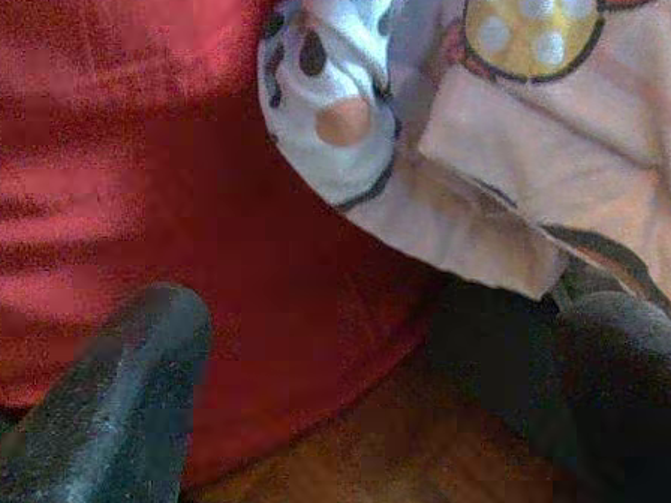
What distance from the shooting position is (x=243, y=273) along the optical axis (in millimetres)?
367

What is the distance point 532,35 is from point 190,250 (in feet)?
0.646

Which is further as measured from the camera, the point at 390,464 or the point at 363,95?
the point at 390,464

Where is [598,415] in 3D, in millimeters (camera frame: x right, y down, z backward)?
(39, 24, -86)

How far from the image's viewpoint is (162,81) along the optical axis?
238 mm

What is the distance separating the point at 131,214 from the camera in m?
0.281

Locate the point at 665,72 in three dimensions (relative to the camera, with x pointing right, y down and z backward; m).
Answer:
(0.126, -0.068, -0.231)

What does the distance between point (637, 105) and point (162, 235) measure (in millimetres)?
222

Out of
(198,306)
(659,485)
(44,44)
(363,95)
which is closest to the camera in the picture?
(659,485)

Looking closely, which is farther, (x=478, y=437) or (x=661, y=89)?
(x=478, y=437)

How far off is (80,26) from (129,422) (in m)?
0.168

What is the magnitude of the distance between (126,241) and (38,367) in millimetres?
98

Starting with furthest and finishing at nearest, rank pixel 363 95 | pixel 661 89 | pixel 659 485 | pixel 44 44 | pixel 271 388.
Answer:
1. pixel 271 388
2. pixel 363 95
3. pixel 661 89
4. pixel 44 44
5. pixel 659 485

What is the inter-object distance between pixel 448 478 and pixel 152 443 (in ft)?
1.772

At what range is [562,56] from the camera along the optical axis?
24.4 cm

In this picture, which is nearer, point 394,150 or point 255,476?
point 394,150

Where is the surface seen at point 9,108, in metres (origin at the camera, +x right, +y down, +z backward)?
(-0.108, -0.047, -0.202)

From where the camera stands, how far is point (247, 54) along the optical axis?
27.4 centimetres

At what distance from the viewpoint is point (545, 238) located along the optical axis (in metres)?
0.280

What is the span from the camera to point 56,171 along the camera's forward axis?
0.782 feet

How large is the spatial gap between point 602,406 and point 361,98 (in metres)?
0.204

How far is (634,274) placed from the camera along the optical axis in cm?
25.3

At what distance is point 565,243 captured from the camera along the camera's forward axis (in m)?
0.269
